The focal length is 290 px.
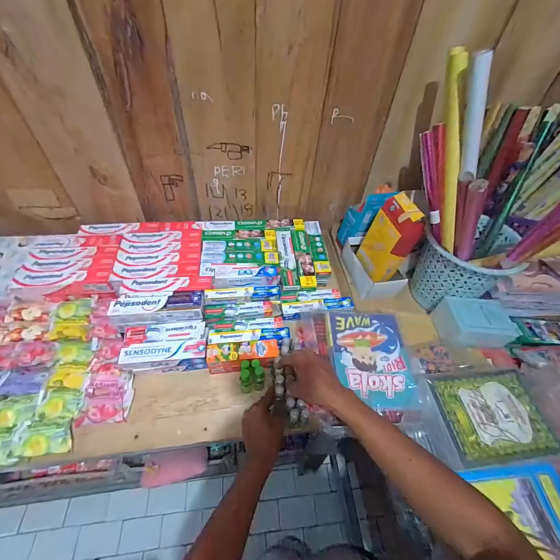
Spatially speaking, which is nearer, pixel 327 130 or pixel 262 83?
pixel 262 83

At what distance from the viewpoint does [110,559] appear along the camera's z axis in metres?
1.029

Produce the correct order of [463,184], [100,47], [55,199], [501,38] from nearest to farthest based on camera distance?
[463,184]
[100,47]
[501,38]
[55,199]

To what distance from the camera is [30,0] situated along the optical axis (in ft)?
1.773

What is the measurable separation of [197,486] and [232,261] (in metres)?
0.981

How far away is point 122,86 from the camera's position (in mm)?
663

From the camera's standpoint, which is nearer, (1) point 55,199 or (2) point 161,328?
(2) point 161,328

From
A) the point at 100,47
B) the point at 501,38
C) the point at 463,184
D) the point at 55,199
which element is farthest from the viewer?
the point at 55,199

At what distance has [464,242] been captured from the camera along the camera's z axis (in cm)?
60.5

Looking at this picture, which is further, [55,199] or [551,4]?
[55,199]

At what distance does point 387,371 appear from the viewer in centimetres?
57.9

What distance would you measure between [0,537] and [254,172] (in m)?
1.549

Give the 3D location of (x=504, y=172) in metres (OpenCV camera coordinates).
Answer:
(0.540, -0.257, 0.686)

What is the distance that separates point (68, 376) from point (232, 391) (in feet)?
1.150

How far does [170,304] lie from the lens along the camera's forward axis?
2.145 ft

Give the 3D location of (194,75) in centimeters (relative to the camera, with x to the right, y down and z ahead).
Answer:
(-19.8, -47.5, 66.5)

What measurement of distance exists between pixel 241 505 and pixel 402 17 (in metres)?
0.965

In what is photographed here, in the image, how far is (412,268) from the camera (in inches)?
34.37

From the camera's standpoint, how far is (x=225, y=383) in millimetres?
685

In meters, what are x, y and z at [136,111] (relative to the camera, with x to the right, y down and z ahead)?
(-0.355, -0.415, 0.706)

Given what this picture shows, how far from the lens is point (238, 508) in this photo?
0.409 meters

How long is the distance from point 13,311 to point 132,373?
0.357 metres

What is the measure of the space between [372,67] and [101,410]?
96.8 cm
